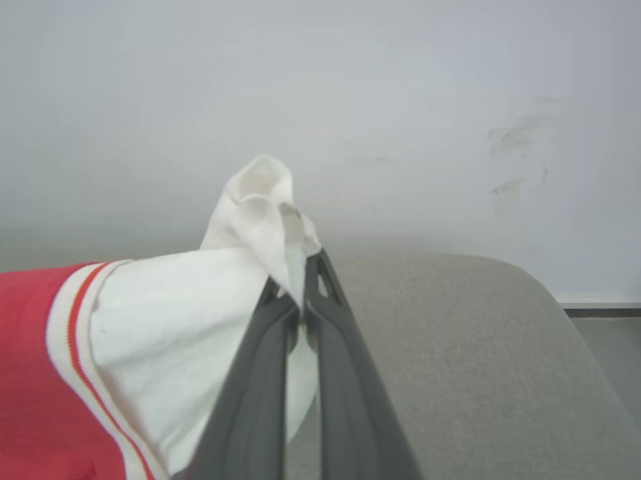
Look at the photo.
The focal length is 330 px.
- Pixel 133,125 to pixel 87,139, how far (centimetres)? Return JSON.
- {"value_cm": 8.1}
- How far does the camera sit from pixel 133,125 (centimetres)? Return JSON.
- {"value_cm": 44.2}
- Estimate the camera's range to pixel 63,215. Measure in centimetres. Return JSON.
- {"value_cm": 54.1}
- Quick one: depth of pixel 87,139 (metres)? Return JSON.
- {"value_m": 0.453}
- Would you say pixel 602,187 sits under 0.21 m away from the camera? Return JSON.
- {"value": false}
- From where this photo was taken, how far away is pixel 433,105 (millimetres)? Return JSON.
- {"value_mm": 440}
